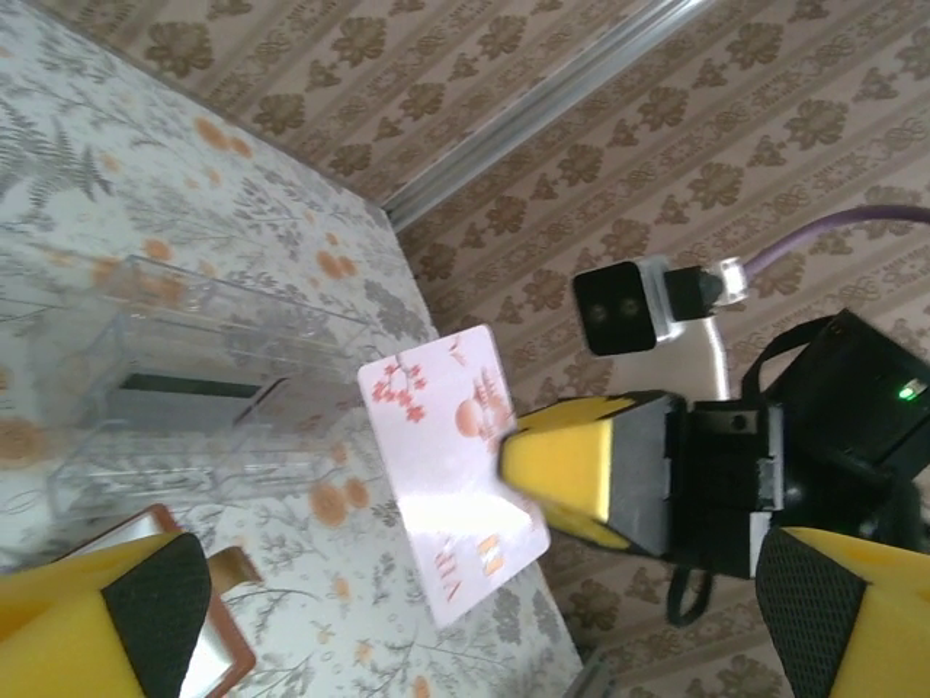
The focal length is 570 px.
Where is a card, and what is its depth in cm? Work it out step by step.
Pixel: (438, 400)
Opposite edges: (421, 347), (495, 587)
Size in the image = √((495 - 421)² + (587 - 347)²) = 251 px
Actual size ≈ 8.3 cm
Distance from the camera = focal length · actual size / size in the image = 570 · 8.3 / 251 = 18.8 cm
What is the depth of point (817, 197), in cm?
69.6
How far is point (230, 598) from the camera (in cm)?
34.4
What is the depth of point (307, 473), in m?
0.46
